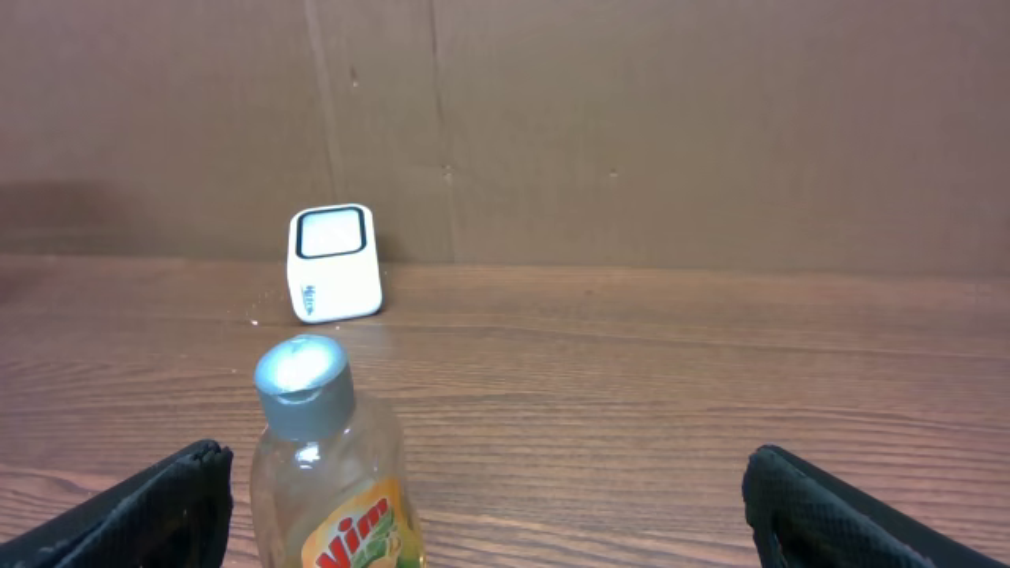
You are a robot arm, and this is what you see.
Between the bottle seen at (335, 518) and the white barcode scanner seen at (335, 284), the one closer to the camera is the bottle.
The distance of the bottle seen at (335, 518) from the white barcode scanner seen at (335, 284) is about 35.8 centimetres.
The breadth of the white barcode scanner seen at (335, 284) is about 8.6 centimetres.
